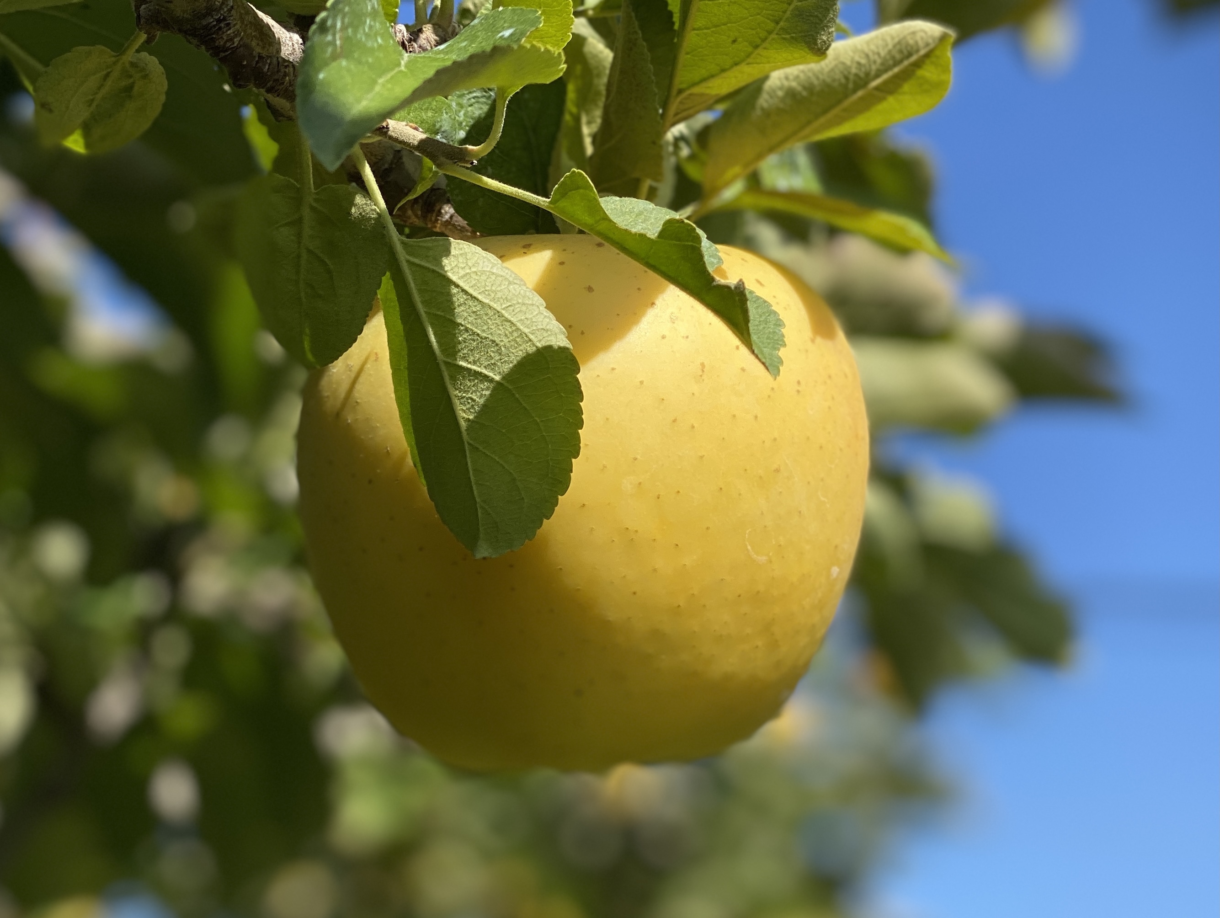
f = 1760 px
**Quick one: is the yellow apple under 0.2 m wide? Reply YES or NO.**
YES

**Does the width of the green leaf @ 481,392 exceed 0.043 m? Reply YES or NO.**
NO

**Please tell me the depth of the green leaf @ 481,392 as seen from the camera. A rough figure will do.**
About 0.23 m

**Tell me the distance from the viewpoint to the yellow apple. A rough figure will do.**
About 0.24 m

